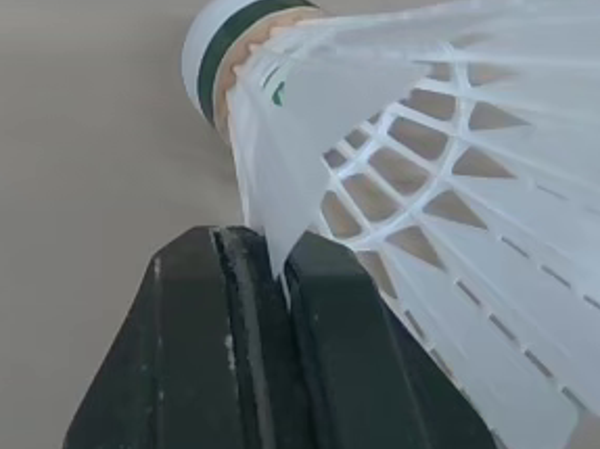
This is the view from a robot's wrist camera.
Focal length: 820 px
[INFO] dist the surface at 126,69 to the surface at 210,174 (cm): 3.4
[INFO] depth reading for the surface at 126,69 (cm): 16.0
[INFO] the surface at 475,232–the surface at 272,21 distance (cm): 4.7
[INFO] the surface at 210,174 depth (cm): 14.2
